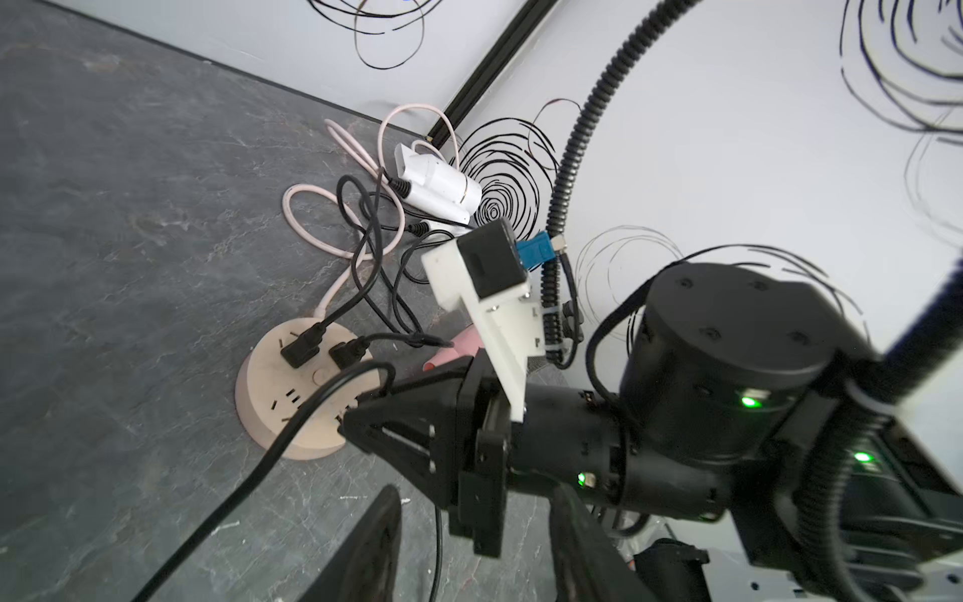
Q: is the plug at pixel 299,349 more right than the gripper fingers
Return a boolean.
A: False
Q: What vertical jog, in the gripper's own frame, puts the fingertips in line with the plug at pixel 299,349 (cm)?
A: 6.3cm down
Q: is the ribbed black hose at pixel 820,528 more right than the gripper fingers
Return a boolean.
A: True
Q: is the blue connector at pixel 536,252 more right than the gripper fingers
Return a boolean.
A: True
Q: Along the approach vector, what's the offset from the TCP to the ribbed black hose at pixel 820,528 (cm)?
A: 1.7cm
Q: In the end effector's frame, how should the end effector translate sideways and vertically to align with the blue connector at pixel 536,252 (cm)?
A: 2.9cm to the right, 3.5cm up
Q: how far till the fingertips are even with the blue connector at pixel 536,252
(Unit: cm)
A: 9.6cm
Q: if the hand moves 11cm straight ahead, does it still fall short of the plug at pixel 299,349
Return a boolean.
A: True
